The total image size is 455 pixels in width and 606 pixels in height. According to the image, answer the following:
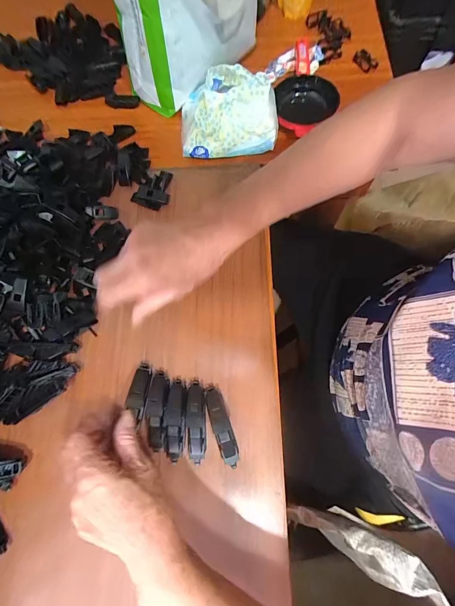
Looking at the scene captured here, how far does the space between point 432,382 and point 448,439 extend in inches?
1.68

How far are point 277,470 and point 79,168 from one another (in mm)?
447

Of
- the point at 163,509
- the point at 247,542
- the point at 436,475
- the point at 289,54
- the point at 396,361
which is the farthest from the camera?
the point at 289,54

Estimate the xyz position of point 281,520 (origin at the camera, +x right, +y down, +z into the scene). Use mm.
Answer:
(55, 218, 311)

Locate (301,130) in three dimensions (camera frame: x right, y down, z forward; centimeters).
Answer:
(10.3, -24.0, 43.0)

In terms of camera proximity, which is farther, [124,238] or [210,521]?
[124,238]

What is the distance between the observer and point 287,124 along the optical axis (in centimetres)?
43.6

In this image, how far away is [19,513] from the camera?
0.326m

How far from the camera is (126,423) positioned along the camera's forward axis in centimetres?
30.6

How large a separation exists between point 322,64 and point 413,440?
0.547 metres

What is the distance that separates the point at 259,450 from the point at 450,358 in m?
0.201

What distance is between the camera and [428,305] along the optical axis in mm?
260

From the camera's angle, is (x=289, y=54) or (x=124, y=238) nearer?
(x=124, y=238)

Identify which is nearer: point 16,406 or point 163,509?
point 163,509

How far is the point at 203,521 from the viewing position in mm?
313

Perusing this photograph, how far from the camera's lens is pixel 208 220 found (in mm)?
297

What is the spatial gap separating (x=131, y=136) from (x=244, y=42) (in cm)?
24.0

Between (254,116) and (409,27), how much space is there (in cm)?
103.3

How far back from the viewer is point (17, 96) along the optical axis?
485 millimetres

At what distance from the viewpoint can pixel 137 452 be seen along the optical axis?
0.950ft

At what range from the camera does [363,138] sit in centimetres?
26.8

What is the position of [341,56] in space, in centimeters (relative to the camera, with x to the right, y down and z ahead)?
(18.2, -39.3, 49.5)

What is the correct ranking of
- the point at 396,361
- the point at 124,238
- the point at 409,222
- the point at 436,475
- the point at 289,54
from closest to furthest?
the point at 436,475 < the point at 396,361 < the point at 124,238 < the point at 289,54 < the point at 409,222
